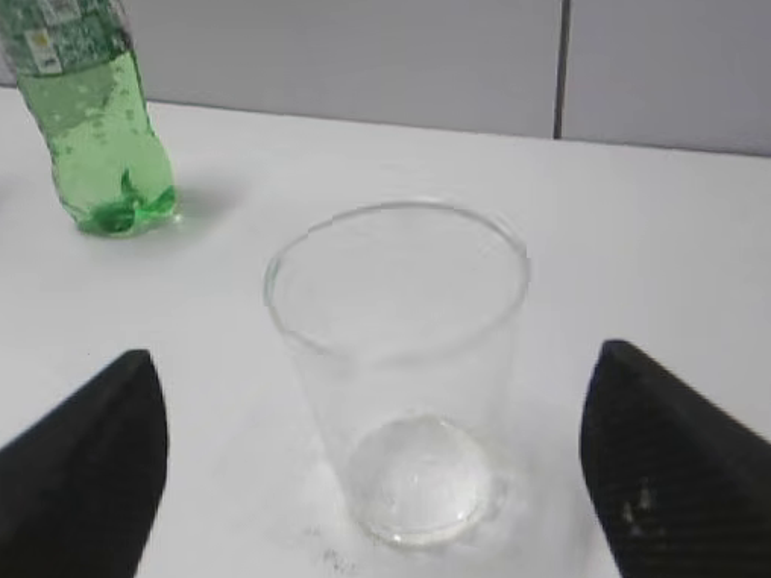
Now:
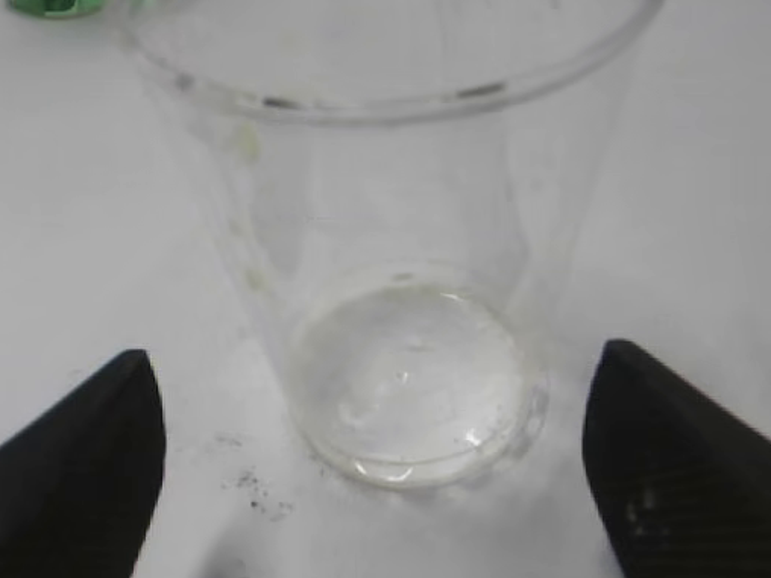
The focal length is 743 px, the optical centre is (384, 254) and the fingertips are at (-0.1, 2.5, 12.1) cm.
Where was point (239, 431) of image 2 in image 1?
[318, 525]
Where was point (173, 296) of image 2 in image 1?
[260, 439]
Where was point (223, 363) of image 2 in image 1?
[301, 481]
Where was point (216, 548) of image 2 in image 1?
out of view
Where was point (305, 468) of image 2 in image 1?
[364, 542]
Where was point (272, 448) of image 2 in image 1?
[341, 532]
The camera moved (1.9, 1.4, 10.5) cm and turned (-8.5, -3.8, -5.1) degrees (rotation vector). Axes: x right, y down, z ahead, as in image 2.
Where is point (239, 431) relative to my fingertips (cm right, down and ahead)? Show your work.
Same point in image 1: (318, 525)
Lens distortion: small
With the camera's turn undone = (318, 525) rotated by (8.5, 3.8, 5.1) degrees = (351, 400)
Disparity in x = 351 - 239 = 112 px
Pixels from centre = 351 - 384 = -33 px
Depth = (focal length * move right - pixels from centre * move ahead) / disparity = (743 * 1.9 - (-33) * 10.5) / 112 = (1411.7 - (-346.5)) / 112 = 1758.2 / 112 = 15.7 cm
Right of the camera = (x - centre x) * depth / focal length = (239 - 384) * 15.7 / 743 = -3.1 cm
Down from the camera = (y - centre y) * depth / focal length = (431 - 254) * 15.7 / 743 = 3.7 cm
From the fingertips = (right, down, depth) - fingertips = (-3.1, 3.7, 15.7) - (-0.1, 2.5, 12.1) = (-3.0, 1.2, 3.6) cm
If I closed now, would that point be between the fingertips? no
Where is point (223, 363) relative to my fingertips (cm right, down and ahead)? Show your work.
Same point in image 1: (301, 481)
Lens distortion: small
With the camera's turn undone = (301, 481) rotated by (8.5, 3.8, 5.1) degrees = (338, 358)
Disparity in x = 338 - 223 = 115 px
Pixels from centre = 338 - 384 = -46 px
Depth = (focal length * move right - pixels from centre * move ahead) / disparity = (743 * 1.9 - (-46) * 10.5) / 115 = (1411.7 - (-483)) / 115 = 1894.7 / 115 = 16.5 cm
Right of the camera = (x - centre x) * depth / focal length = (223 - 384) * 16.5 / 743 = -3.6 cm
Down from the camera = (y - centre y) * depth / focal length = (363 - 254) * 16.5 / 743 = 2.4 cm
From the fingertips = (right, down, depth) - fingertips = (-3.6, 2.4, 16.5) - (-0.1, 2.5, 12.1) = (-3.5, -0.1, 4.4) cm
If I closed now, would that point be between the fingertips? no
